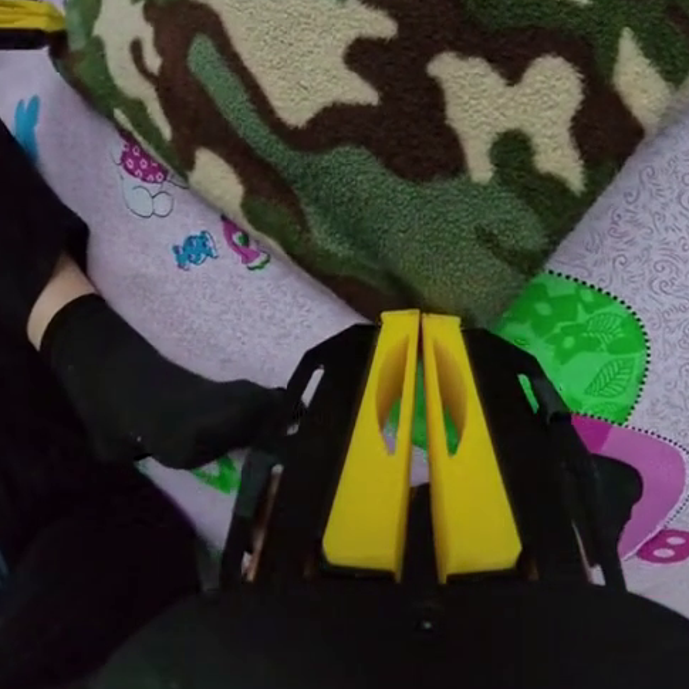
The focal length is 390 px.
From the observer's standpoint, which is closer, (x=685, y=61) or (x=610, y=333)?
(x=685, y=61)

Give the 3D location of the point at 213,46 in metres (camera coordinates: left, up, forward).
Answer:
(0.069, 0.136, 0.152)

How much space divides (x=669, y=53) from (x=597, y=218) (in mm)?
70

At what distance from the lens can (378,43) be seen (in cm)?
12.0

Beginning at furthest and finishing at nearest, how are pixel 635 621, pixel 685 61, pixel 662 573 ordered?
1. pixel 662 573
2. pixel 685 61
3. pixel 635 621

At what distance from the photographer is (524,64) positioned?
10.0 cm

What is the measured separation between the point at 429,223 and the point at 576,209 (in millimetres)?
54

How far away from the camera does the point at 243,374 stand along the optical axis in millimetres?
269

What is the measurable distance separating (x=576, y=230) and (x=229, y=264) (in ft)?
0.625

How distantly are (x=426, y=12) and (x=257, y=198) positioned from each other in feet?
0.352

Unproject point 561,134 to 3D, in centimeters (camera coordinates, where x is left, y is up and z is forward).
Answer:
(-6.8, 6.8, 10.3)

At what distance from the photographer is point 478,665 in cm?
4.0

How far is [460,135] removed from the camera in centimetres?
12.1

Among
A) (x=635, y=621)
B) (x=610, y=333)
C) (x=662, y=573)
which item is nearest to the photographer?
(x=635, y=621)

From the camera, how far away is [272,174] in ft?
0.545

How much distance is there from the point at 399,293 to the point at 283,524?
0.378 feet

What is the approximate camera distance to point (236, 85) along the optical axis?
15.5 centimetres

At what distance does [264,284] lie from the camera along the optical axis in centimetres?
22.8

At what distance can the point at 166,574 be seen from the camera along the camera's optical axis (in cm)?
38.1

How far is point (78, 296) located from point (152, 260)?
0.267ft

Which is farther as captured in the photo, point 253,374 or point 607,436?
point 253,374

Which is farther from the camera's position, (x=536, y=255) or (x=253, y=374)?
(x=253, y=374)

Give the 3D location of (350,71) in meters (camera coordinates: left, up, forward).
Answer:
(0.002, 0.103, 0.130)
